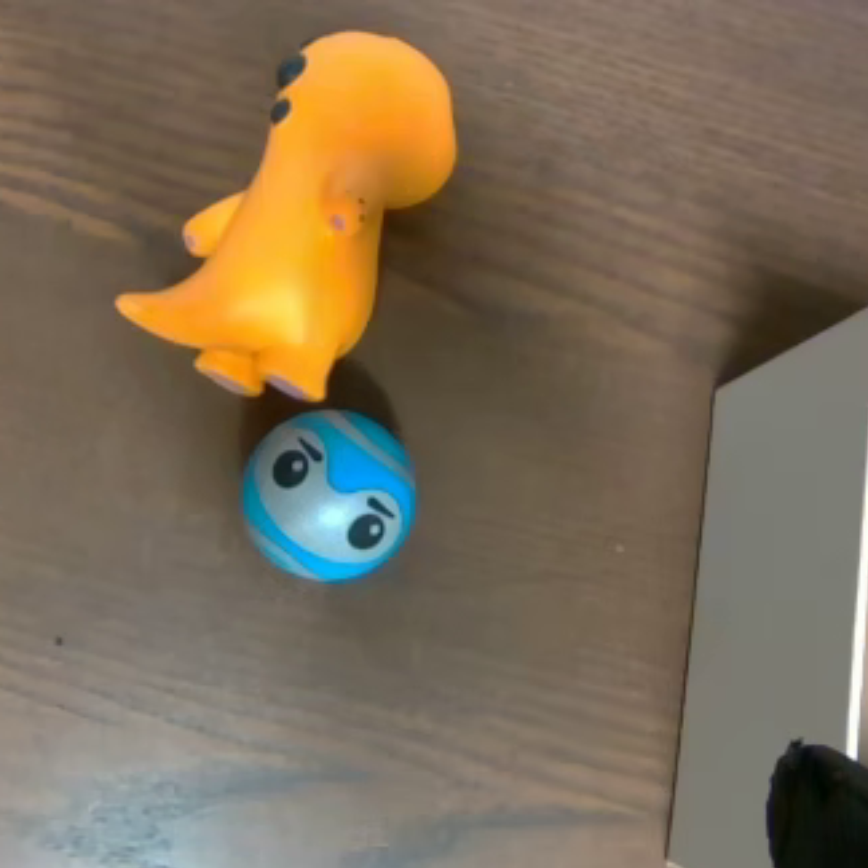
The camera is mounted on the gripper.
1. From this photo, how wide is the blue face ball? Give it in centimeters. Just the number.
5.5
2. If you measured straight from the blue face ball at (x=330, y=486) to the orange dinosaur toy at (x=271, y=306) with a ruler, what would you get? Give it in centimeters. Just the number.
6.2
